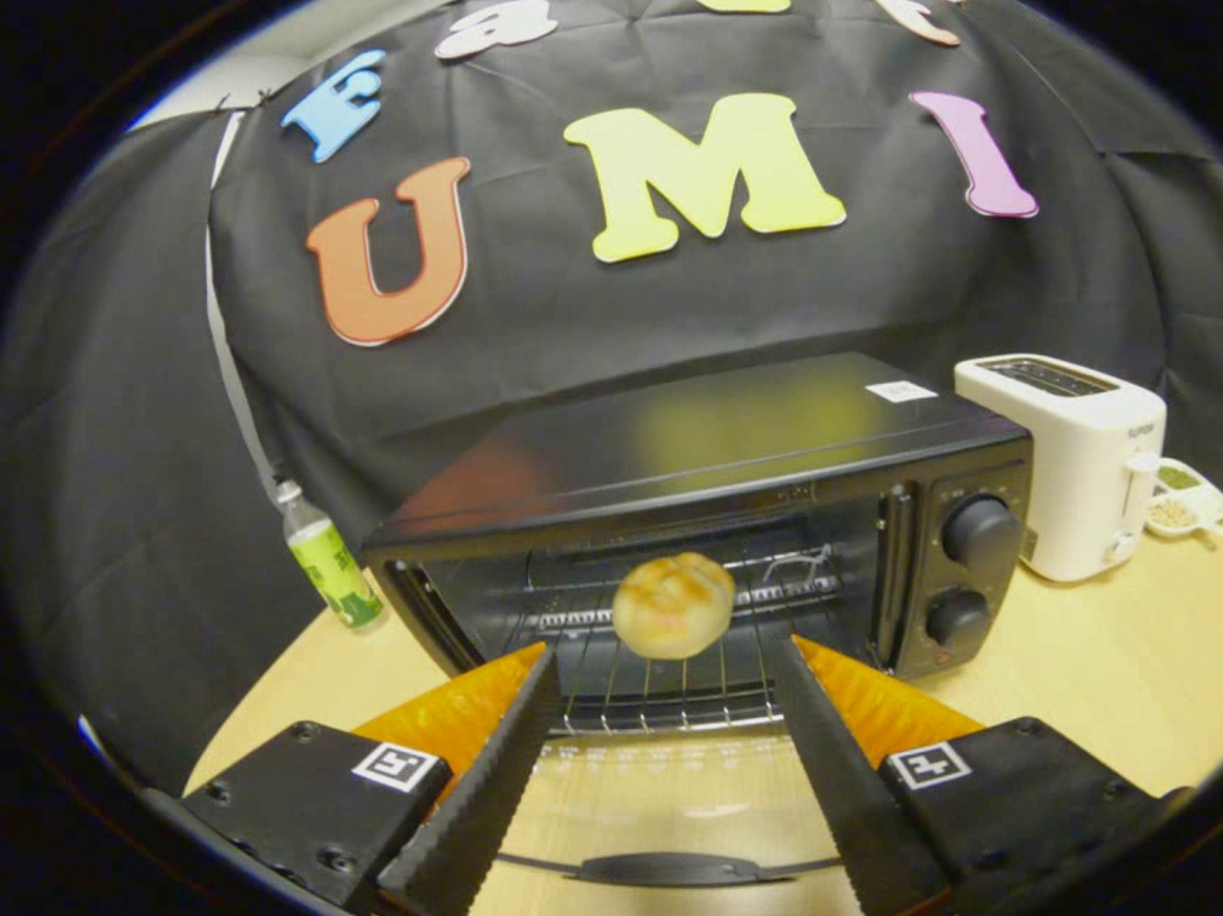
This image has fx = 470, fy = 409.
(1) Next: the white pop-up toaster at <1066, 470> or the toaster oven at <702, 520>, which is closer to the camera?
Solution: the toaster oven
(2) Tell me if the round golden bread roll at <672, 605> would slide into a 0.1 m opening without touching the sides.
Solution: yes
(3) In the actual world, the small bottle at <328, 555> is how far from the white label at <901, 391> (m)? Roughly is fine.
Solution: approx. 0.52 m
